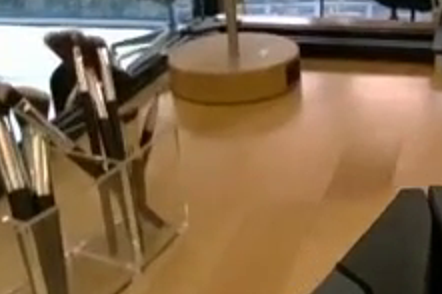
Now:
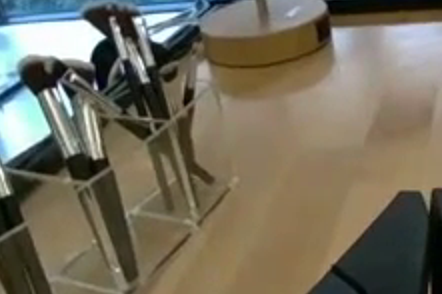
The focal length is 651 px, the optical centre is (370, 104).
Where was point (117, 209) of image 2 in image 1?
[56, 250]
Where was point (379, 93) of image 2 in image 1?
[342, 145]
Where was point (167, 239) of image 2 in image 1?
[106, 283]
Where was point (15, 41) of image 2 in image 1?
out of view
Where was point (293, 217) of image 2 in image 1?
[241, 271]
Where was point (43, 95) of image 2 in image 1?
out of view
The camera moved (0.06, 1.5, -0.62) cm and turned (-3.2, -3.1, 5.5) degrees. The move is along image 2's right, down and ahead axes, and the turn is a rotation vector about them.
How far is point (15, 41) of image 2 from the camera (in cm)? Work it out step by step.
Match in image 1: out of view, so can't triangulate
Depth: about 354.3 cm
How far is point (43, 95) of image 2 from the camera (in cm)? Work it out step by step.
Match in image 1: out of view, so can't triangulate
Depth: about 38.0 cm
